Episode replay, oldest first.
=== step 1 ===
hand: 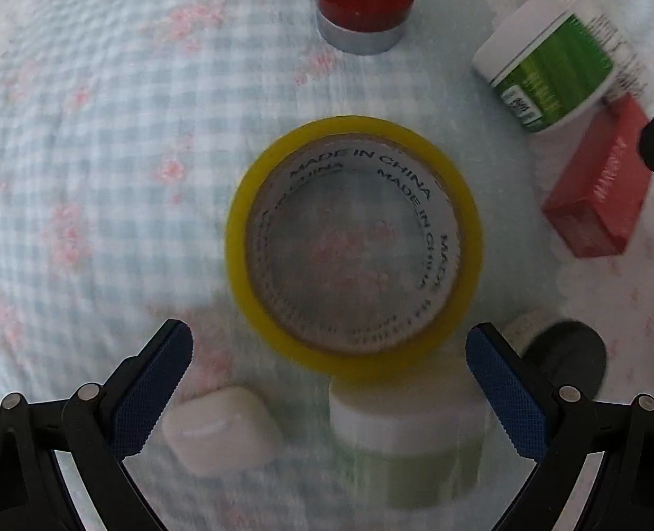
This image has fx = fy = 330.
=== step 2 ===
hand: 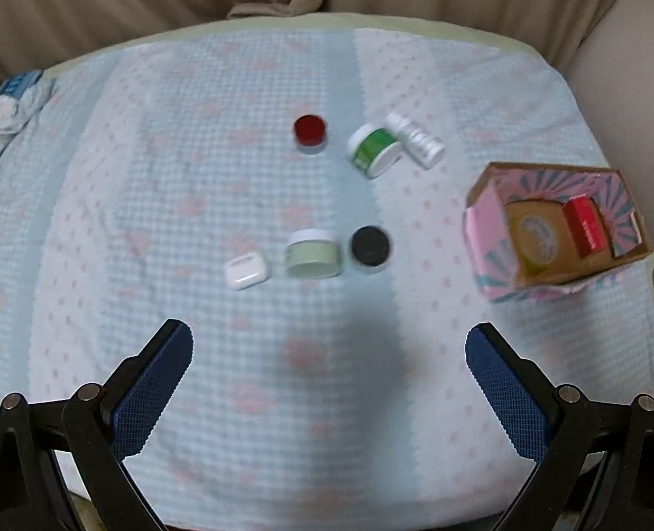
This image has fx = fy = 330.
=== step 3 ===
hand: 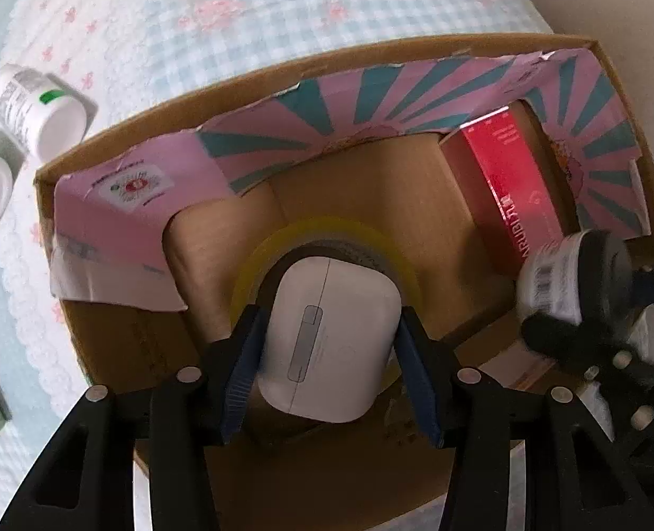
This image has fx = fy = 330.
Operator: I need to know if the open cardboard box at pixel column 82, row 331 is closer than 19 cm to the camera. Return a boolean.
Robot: True
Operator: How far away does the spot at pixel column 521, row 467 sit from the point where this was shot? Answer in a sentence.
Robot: The camera sees the spot at pixel column 521, row 467 at a depth of 23.8 cm.
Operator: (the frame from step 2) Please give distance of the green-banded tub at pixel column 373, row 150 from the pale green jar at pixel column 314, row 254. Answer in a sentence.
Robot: The actual distance between the green-banded tub at pixel column 373, row 150 and the pale green jar at pixel column 314, row 254 is close to 19.1 cm.
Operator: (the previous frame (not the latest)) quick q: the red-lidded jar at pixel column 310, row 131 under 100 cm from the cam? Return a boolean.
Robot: True
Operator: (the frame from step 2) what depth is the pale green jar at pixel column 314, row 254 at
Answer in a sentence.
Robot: The range from the camera to the pale green jar at pixel column 314, row 254 is 42.0 cm.
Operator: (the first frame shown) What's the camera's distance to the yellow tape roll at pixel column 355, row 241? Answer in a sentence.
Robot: From where the picture was taken, the yellow tape roll at pixel column 355, row 241 is about 14.5 cm away.
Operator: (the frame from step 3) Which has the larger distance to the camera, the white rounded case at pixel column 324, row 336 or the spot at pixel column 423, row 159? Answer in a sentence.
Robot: Depth comparison of the white rounded case at pixel column 324, row 336 and the spot at pixel column 423, row 159: the farther is the spot at pixel column 423, row 159.
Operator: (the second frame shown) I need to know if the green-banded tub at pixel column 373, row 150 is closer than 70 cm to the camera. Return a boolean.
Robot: True
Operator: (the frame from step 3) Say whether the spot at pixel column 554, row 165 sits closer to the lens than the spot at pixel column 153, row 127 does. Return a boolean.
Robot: False
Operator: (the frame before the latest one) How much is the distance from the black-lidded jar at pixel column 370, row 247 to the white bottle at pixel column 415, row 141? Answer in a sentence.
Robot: The real-world distance between the black-lidded jar at pixel column 370, row 247 and the white bottle at pixel column 415, row 141 is approximately 21.1 cm.
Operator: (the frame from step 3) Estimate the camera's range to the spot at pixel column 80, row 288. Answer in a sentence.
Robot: The distance from the camera to the spot at pixel column 80, row 288 comes out to 10.0 cm.
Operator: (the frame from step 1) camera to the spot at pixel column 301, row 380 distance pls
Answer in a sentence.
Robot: The distance from the camera to the spot at pixel column 301, row 380 comes out to 14.4 cm.
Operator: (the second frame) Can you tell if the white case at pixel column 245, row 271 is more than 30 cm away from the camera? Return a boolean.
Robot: True
